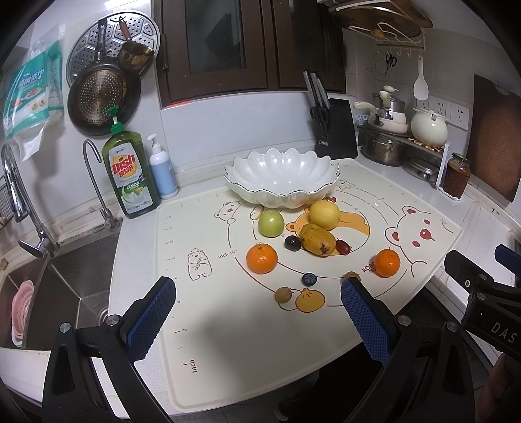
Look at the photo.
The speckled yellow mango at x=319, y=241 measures 43 mm across.
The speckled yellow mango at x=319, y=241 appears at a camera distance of 303 mm.
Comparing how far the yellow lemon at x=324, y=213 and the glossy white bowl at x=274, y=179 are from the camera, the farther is the glossy white bowl.
